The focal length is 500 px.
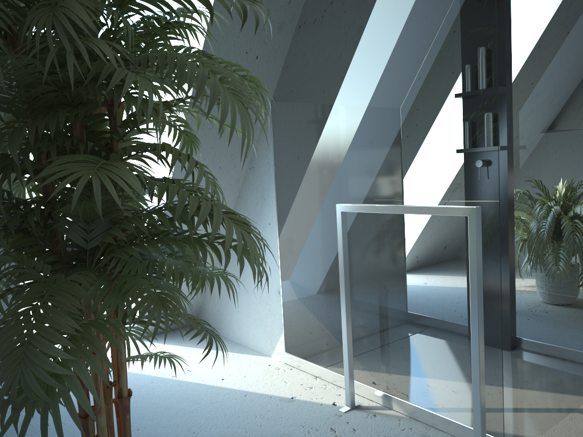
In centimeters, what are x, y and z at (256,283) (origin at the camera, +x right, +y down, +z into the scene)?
(-20, 36, 281)

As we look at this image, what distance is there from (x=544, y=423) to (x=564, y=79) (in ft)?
5.07

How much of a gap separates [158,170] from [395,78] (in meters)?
1.33

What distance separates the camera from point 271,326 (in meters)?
2.74

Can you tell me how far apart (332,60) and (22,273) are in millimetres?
1530

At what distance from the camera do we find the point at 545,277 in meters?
2.55

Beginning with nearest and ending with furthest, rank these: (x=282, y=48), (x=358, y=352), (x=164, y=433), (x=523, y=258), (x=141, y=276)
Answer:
(x=141, y=276), (x=164, y=433), (x=358, y=352), (x=282, y=48), (x=523, y=258)

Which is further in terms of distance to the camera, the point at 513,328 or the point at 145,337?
the point at 513,328

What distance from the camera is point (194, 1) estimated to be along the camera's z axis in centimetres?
217

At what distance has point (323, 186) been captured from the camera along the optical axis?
2296 millimetres

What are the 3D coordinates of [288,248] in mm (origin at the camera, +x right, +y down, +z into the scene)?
(-16, 151, 2548)

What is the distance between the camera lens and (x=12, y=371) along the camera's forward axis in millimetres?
750

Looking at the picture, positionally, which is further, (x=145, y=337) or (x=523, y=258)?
(x=523, y=258)

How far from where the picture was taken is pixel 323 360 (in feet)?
7.92

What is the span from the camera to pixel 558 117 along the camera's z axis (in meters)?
2.42

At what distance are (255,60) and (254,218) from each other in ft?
2.78

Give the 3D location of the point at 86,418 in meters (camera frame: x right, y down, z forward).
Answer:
(-0.49, 0.48, 1.21)

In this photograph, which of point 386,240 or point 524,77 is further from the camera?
point 524,77

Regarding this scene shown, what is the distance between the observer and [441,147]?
1.78 meters

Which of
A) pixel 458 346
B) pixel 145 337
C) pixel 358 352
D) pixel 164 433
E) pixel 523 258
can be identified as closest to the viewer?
pixel 145 337

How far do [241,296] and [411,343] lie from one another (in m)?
1.24

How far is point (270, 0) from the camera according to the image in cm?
219

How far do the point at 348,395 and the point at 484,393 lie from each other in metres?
0.64
